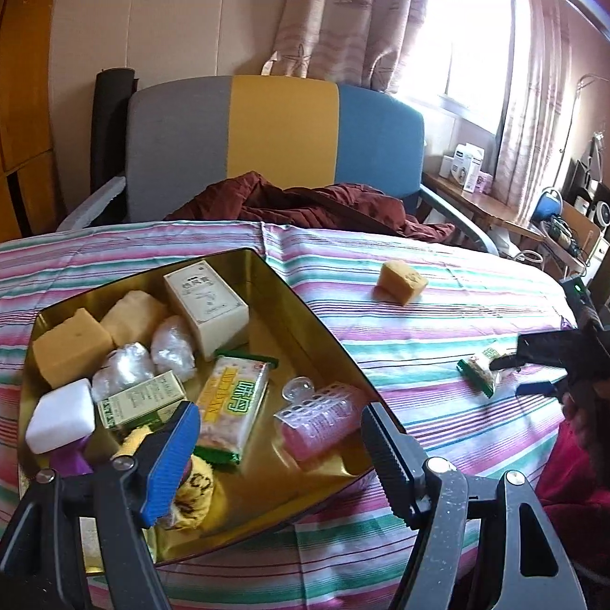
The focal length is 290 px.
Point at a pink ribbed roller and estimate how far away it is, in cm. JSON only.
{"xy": [318, 422], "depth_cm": 19.4}
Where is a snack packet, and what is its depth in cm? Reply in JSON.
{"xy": [232, 408], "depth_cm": 21.4}
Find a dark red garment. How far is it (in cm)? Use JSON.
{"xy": [328, 201], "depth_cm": 59.6}
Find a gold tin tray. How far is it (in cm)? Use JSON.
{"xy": [318, 324], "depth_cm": 25.3}
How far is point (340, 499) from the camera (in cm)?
19.1
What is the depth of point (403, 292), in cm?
36.5
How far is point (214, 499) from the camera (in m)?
0.19
